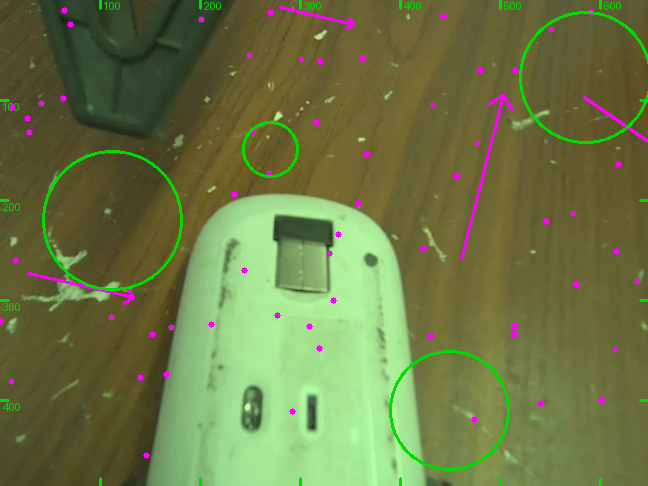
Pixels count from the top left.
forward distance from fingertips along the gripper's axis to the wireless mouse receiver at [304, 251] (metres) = 0.039
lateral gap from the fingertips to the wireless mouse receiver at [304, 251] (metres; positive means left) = -0.006
